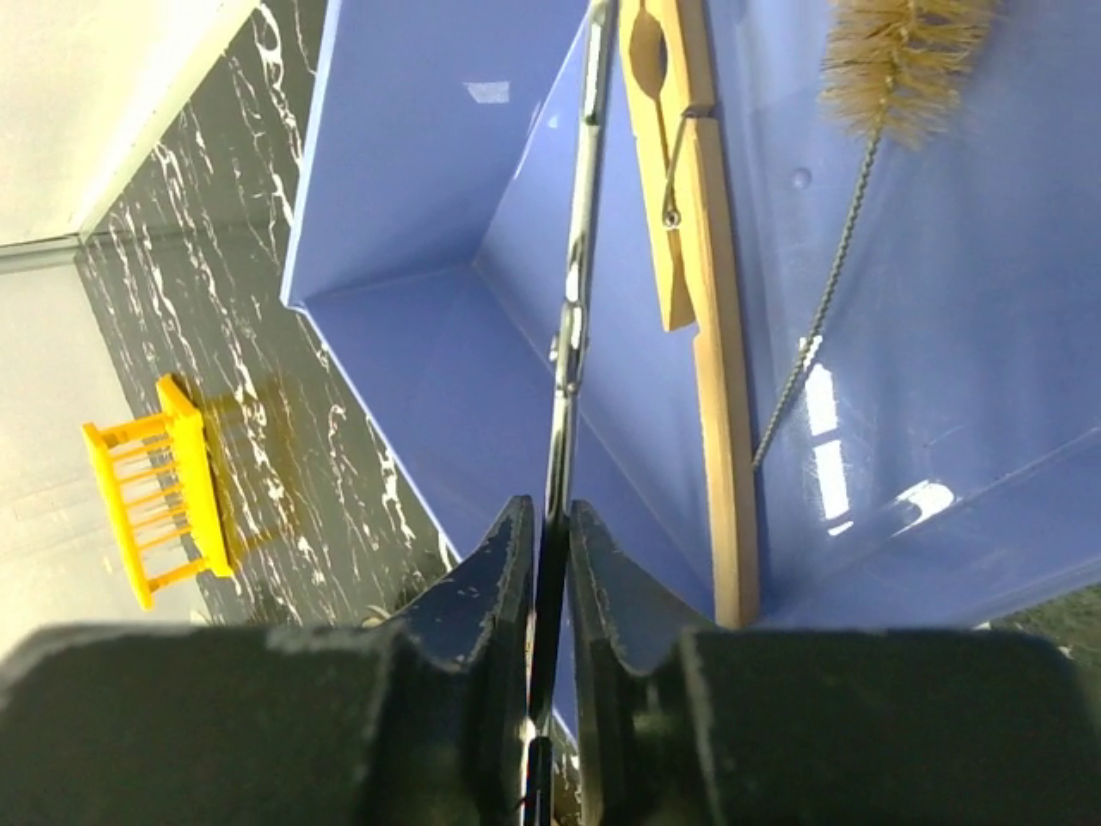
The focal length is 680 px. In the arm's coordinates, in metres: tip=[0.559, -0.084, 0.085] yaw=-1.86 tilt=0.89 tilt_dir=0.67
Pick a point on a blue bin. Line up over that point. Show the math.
Blue bin: pixel (926, 486)
Where the gripper would land: (688, 436)
Gap right in the picture: about 0.057 m
Gap up in the picture: about 0.001 m
Picture right, in the arm's axes = (cos(yaw), sin(yaw)) = (cos(-1.86), sin(-1.86)) = (-0.285, -0.958)
Picture up, in the arm's axes = (-sin(yaw), cos(yaw)) = (0.958, -0.285)
Move = gap right * picture right + gap up * picture up = 0.057 * (-0.285, -0.958) + 0.001 * (0.958, -0.285) = (-0.015, -0.055) m
Goal = tip + move = (0.559, -0.084) + (-0.015, -0.055) = (0.544, -0.139) m
Length of the move = sqrt((-0.015)^2 + (-0.055)^2) = 0.057 m
Already lined up (within 0.02 m)? 0.057 >= 0.02, so no
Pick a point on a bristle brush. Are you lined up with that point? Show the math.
Bristle brush: pixel (900, 55)
Where the gripper would land: (688, 436)
Gap right in the picture: about 0.041 m
Gap up in the picture: about 0.089 m
Picture right, in the arm's axes = (cos(yaw), sin(yaw)) = (cos(-1.86), sin(-1.86)) = (-0.285, -0.958)
Picture up, in the arm's axes = (-sin(yaw), cos(yaw)) = (0.958, -0.285)
Move = gap right * picture right + gap up * picture up = 0.041 * (-0.285, -0.958) + 0.089 * (0.958, -0.285) = (0.074, -0.065) m
Goal = tip + move = (0.559, -0.084) + (0.074, -0.065) = (0.633, -0.149) m
Length of the move = sqrt(0.074^2 + (-0.065)^2) = 0.098 m
Lined up (within 0.02 m)? 0.098 >= 0.02, so no
